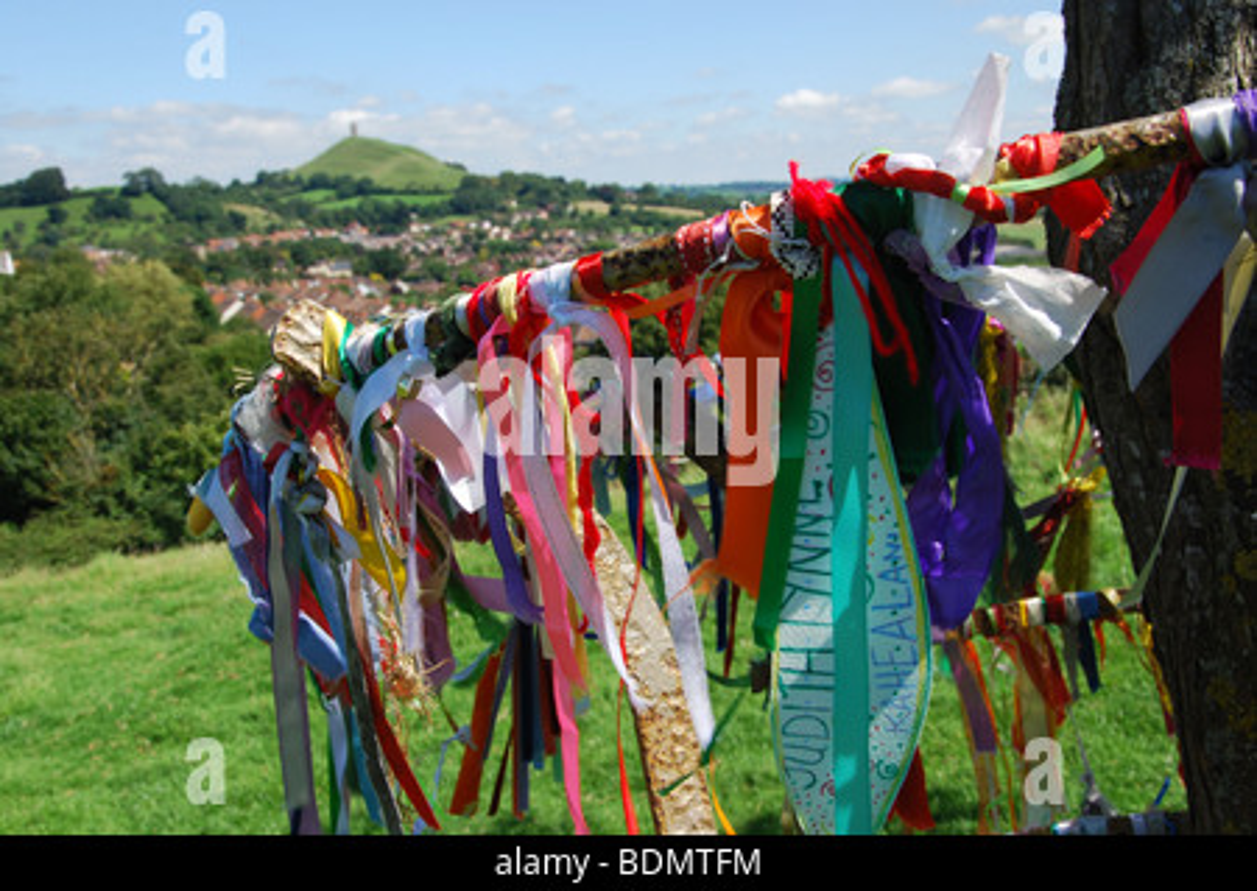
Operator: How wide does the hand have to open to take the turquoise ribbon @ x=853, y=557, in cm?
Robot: Best guess: 2.2 cm.
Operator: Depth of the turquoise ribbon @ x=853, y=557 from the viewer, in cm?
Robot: Roughly 109.3 cm from the viewpoint.
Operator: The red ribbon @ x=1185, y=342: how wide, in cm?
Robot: My estimate is 3.1 cm.
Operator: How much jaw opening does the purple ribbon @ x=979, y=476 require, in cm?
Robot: Looks like 5.1 cm.
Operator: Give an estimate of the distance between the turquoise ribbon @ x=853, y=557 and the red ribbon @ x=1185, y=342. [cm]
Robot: Best guess: 25.8 cm.
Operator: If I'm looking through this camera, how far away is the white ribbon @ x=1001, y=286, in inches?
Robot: Its depth is about 41.7 in.
